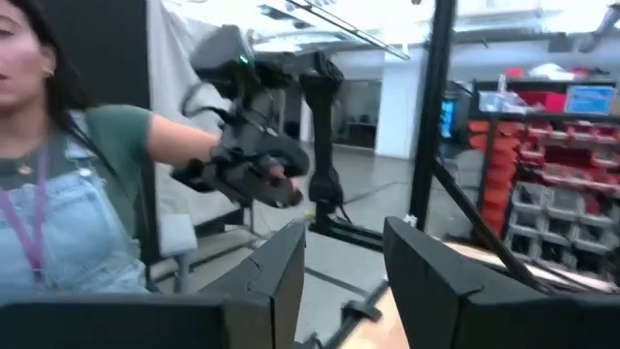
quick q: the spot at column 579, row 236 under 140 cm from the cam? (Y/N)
N

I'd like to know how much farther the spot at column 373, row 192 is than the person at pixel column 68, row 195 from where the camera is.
About 359 cm

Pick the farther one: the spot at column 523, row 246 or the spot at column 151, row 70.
The spot at column 523, row 246

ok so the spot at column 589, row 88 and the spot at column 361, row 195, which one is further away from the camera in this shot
The spot at column 361, row 195

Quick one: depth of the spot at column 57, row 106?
About 50 cm

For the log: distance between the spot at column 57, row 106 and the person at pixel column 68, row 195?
About 14 cm

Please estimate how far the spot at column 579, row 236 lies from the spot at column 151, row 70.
About 265 cm

